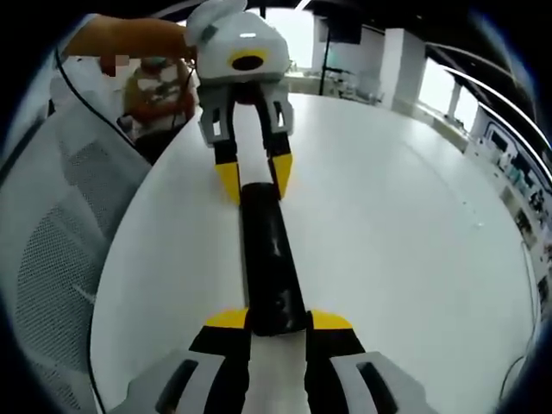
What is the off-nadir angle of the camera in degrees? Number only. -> 44
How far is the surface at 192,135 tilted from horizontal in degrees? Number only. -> 0
